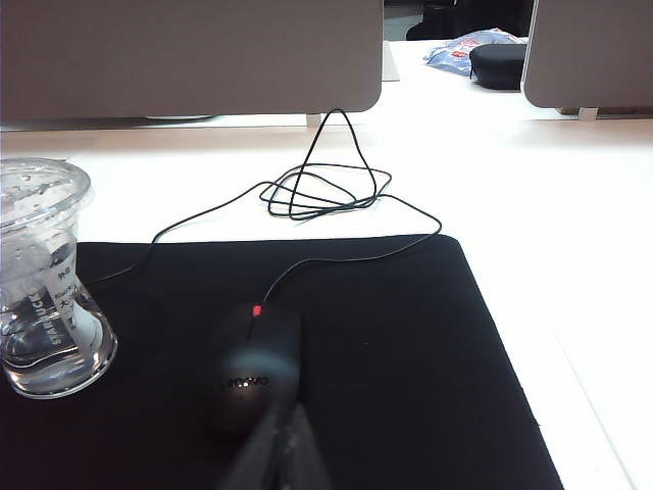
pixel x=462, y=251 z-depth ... 39.5 centimeters
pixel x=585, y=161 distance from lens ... 55.4 centimeters
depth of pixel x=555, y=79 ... 64.8 centimeters
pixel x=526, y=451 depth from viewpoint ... 23.8 centimeters
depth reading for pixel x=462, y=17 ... 264.4 centimeters
